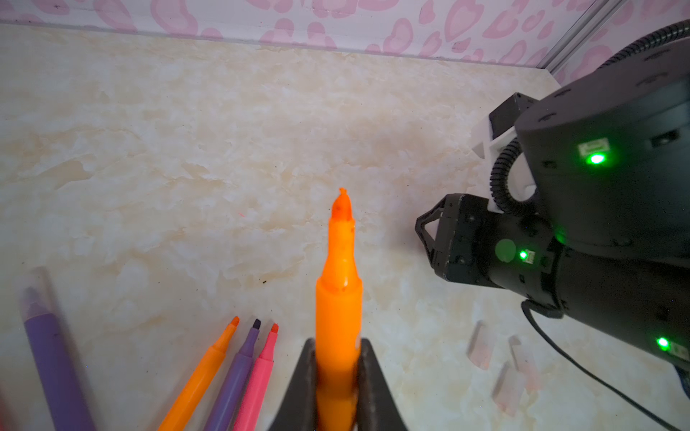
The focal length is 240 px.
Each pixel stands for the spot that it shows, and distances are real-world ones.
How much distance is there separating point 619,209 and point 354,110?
0.318 m

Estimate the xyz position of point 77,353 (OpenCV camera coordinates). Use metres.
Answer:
(-0.194, 0.098, 0.182)

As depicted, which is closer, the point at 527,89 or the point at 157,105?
the point at 157,105

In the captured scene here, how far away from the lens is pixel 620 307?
0.359ft

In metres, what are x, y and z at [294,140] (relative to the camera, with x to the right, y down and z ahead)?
(-0.054, -0.090, 0.314)

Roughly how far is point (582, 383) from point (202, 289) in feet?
1.288

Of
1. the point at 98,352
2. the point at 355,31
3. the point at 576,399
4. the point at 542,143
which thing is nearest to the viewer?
the point at 542,143

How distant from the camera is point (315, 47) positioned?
42.6cm

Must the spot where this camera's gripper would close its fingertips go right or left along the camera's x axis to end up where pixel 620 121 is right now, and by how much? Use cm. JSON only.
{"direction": "right", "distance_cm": 9.3}

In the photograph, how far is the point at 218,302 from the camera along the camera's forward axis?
0.708ft

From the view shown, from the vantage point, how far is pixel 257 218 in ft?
0.845

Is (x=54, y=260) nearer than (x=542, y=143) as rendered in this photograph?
No

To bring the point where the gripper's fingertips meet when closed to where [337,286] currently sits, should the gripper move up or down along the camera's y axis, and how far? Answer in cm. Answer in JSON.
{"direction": "up", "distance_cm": 3.2}

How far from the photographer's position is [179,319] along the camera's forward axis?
0.670 ft

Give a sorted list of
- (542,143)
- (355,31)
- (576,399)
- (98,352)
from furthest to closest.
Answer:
(355,31) → (576,399) → (98,352) → (542,143)

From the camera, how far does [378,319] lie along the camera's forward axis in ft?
0.781

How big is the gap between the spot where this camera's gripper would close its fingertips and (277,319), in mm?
141

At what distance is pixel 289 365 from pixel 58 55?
17.25 inches

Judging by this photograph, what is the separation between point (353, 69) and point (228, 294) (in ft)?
1.216

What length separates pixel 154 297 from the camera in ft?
0.680

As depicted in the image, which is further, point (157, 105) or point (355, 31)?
point (355, 31)

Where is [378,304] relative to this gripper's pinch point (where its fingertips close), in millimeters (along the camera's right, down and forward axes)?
(44, 34, 150)

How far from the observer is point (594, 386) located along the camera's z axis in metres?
0.254

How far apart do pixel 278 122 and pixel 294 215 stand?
0.429 feet

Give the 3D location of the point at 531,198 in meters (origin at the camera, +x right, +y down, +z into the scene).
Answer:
(0.133, -0.010, 0.164)

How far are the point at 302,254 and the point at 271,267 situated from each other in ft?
0.107

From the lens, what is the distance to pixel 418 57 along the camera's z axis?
0.505m
